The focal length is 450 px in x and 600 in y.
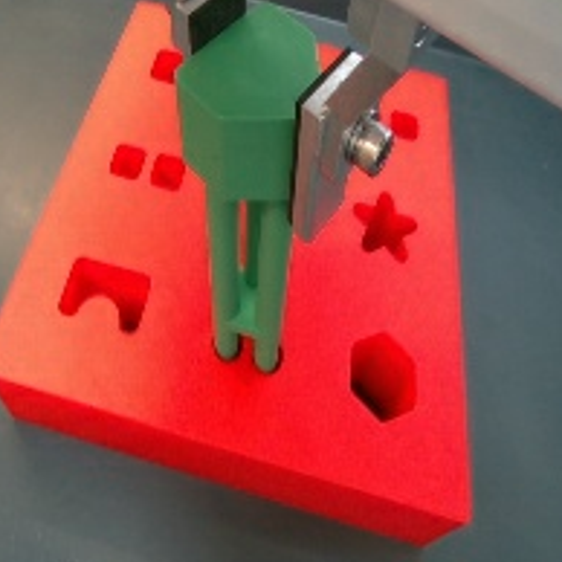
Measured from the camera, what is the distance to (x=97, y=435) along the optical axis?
235mm

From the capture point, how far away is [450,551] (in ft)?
0.859

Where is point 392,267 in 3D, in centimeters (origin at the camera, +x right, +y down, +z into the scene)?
(6.2, -0.6, 26.0)

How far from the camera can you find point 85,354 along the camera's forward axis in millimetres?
212

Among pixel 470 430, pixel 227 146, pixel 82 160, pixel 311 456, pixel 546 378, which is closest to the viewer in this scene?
pixel 227 146

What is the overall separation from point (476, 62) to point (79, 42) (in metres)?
0.364

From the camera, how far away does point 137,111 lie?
0.929 ft

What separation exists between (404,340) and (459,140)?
0.677ft

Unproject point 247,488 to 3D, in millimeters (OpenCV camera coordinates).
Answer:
(-18, 83, 245)

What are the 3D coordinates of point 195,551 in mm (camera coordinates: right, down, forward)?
(-45, 107, 237)

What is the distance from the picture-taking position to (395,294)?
9.90 inches

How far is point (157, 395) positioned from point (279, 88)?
0.126m

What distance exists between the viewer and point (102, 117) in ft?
0.909

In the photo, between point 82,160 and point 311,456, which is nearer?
point 311,456

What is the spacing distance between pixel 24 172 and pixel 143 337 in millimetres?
170

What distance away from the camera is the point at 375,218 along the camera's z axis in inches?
11.49

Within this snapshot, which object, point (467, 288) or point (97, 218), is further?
point (467, 288)

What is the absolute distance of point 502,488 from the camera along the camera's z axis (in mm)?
281

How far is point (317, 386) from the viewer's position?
22.2 cm

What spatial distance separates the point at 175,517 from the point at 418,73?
0.905 feet

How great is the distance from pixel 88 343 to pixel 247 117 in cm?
13.5

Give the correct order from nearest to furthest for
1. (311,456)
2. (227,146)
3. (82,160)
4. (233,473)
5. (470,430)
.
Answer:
(227,146) < (311,456) < (233,473) < (82,160) < (470,430)
